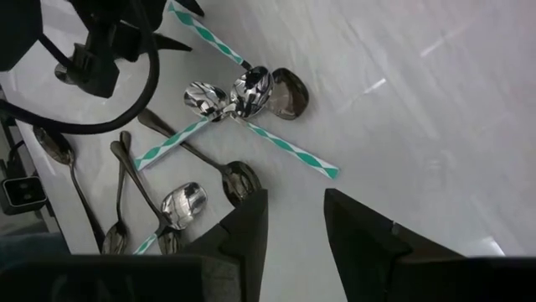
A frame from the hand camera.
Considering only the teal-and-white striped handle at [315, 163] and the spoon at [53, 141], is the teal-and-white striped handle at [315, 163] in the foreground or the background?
the foreground
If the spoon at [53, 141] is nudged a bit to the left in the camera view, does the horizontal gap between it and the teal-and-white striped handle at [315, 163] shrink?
no
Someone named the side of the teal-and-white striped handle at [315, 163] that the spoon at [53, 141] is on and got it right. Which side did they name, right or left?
left
